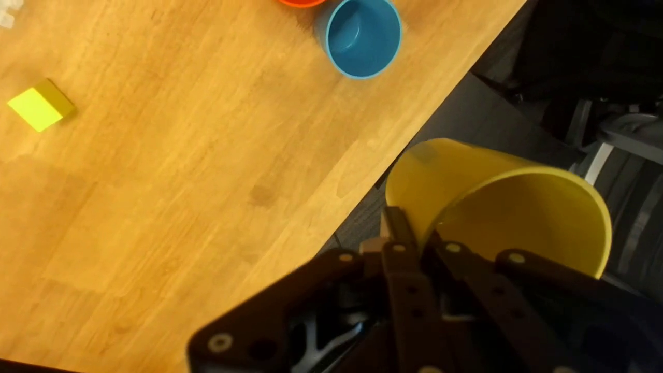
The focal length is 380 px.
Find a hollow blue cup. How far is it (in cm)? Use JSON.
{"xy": [365, 38], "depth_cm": 42.3}
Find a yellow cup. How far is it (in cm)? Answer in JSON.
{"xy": [456, 166], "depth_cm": 15.5}
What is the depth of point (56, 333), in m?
0.51
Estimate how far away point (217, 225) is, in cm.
50.8
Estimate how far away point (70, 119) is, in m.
0.40
